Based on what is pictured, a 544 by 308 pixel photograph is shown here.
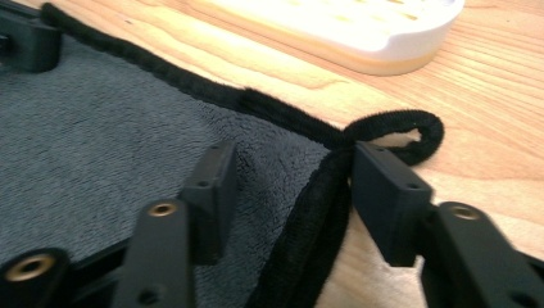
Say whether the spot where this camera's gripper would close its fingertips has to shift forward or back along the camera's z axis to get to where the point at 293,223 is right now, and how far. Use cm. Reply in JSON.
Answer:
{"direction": "back", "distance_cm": 2.7}

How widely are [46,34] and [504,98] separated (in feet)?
0.73

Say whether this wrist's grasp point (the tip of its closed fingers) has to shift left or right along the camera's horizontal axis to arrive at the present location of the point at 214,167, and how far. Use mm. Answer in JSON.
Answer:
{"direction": "left", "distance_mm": 25}

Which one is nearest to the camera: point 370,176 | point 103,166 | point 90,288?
point 90,288

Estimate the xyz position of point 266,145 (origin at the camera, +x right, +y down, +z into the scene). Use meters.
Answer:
(-0.002, -0.003, 0.100)

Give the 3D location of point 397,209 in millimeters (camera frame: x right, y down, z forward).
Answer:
(30, 14, 67)

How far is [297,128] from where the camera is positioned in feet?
0.34

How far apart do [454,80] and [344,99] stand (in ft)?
0.18

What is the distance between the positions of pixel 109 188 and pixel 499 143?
0.503 feet

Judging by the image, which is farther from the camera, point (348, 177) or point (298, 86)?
point (298, 86)

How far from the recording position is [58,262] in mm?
56

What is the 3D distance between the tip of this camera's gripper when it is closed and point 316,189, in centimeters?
2.5

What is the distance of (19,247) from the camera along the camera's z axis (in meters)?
0.09

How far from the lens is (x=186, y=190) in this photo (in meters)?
0.07

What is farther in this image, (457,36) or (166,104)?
(457,36)

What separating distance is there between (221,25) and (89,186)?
0.390 feet

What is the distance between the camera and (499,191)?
10.5 centimetres

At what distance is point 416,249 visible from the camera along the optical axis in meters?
0.07

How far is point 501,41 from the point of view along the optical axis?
0.14 m

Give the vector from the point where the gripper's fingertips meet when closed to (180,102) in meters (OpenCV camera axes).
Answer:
(-0.048, -0.029, 0.007)

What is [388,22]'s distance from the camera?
0.14 meters

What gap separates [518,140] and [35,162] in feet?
0.63

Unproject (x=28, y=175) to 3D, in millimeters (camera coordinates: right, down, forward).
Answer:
(-88, 8, 100)

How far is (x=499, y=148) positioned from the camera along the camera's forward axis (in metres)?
0.12

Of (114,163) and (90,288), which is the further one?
(114,163)

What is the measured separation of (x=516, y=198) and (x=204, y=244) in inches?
4.49

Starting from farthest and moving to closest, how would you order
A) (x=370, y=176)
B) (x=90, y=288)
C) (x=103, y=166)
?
(x=103, y=166) → (x=370, y=176) → (x=90, y=288)
